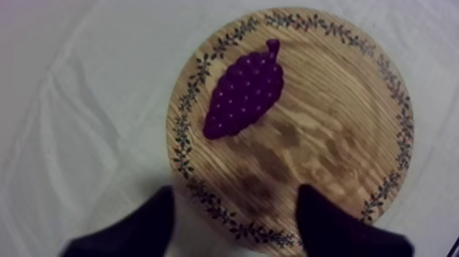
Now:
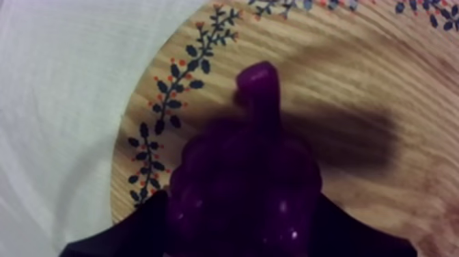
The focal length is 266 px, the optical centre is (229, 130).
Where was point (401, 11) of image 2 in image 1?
[328, 34]
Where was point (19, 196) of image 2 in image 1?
[89, 89]
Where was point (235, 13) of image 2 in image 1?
[257, 21]
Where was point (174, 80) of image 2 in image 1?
[225, 40]
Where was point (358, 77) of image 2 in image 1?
[301, 56]
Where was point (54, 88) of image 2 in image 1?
[152, 30]
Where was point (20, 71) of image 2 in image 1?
[126, 15]
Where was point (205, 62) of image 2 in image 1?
[240, 36]
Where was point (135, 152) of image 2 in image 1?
[196, 65]
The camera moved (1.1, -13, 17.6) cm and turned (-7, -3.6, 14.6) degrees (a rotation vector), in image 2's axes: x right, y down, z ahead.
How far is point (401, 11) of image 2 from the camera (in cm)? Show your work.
In image 1: (328, 34)
Lens distortion: too large to triangulate
Depth by eye ≈ 11.8 cm
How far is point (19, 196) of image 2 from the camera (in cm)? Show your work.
In image 1: (89, 89)
Lens distortion: too large to triangulate
Depth by eye ≈ 21.7 cm
